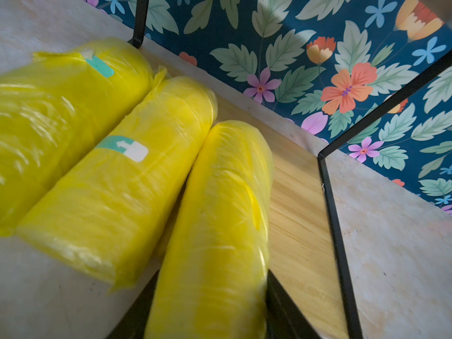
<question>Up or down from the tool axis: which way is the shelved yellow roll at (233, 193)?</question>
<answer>up</answer>
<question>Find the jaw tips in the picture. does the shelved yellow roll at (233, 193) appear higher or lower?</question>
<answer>higher</answer>
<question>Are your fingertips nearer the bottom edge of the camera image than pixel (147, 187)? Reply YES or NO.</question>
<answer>YES</answer>
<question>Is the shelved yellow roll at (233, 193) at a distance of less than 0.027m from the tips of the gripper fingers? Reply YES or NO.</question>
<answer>NO</answer>
